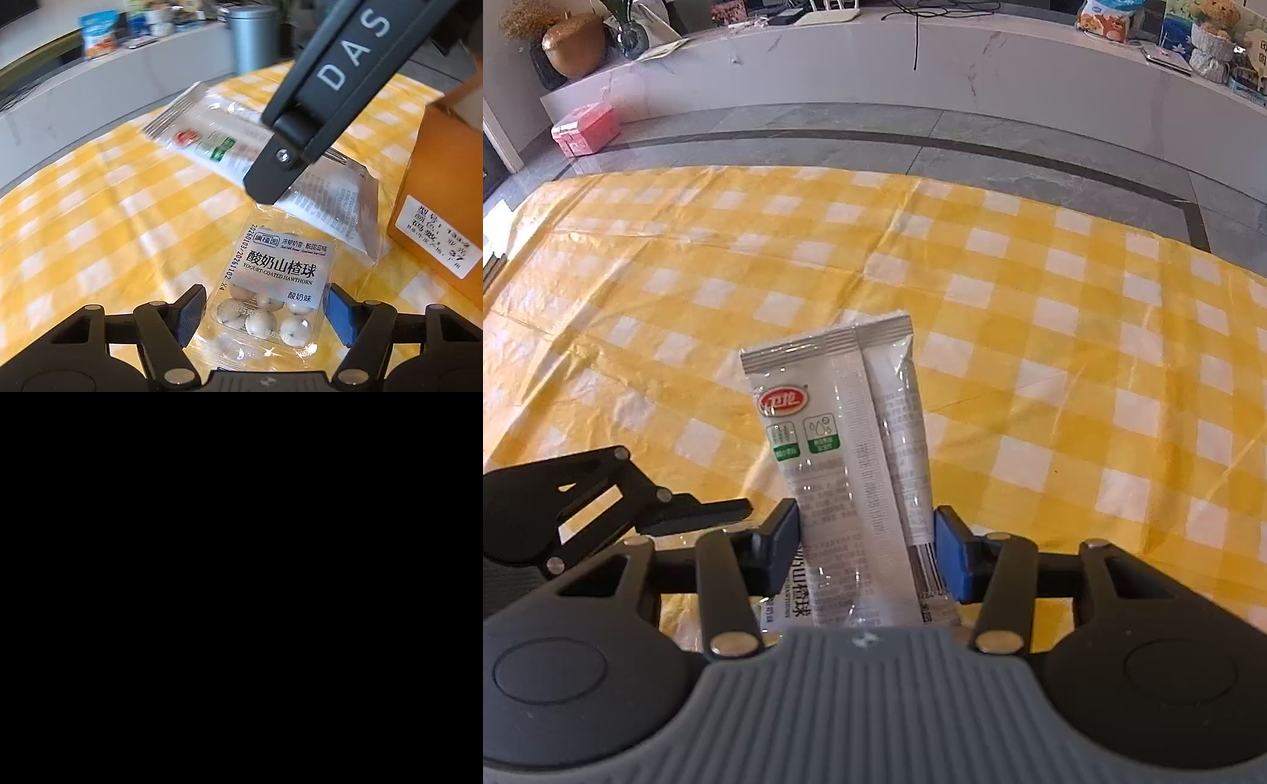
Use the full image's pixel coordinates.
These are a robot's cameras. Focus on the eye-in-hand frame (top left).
**Question:** Depth to the spot at [201, 180], please.
a. 10 inches
b. 21 inches
**Answer:** a

**Question:** What is the distance between the camera and the yellow checked tablecloth near [67, 239]?
a. 41 inches
b. 8 inches
c. 14 inches
d. 24 inches
**Answer:** b

**Question:** Need depth of the spot at [202, 74] from the camera.
a. 140 inches
b. 218 inches
c. 90 inches
d. 58 inches
**Answer:** d

**Question:** How much farther into the scene does the spot at [176, 32] lie than the spot at [167, 287]?
a. 96 inches
b. 32 inches
c. 46 inches
d. 66 inches
**Answer:** c

